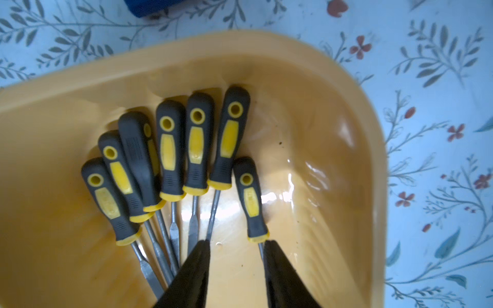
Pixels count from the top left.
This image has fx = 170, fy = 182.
Question: TCP to the lone file at (250, 197), side/vertical/depth components?
Answer: 7 mm to the right, 11 mm up and 27 mm forward to reach the lone file at (250, 197).

